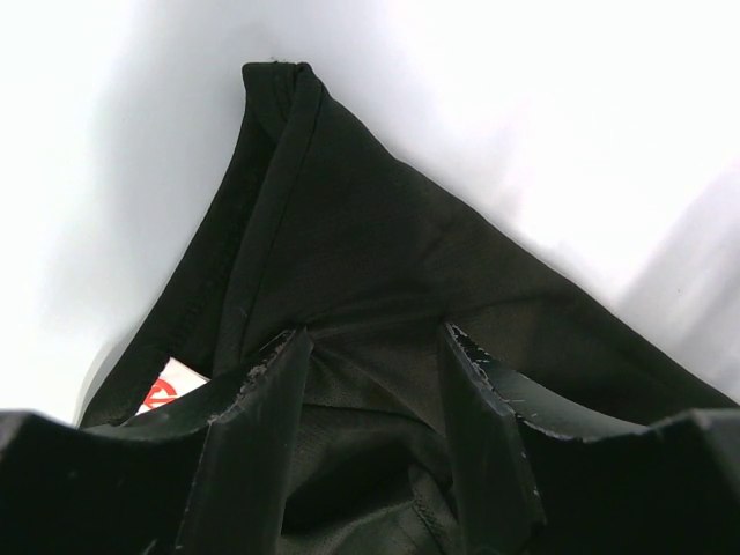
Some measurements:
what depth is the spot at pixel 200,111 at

0.127 meters.

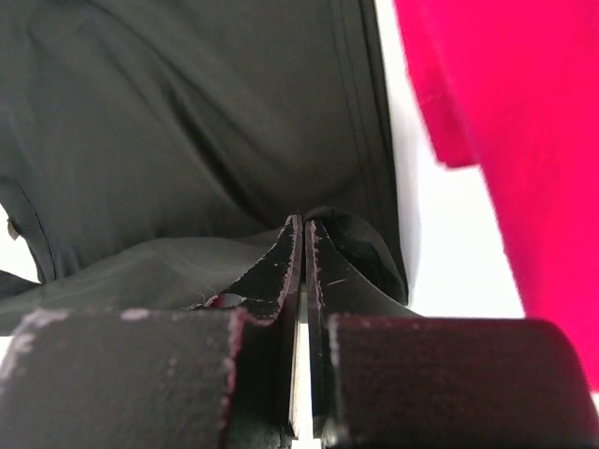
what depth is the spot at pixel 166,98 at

0.286 meters.

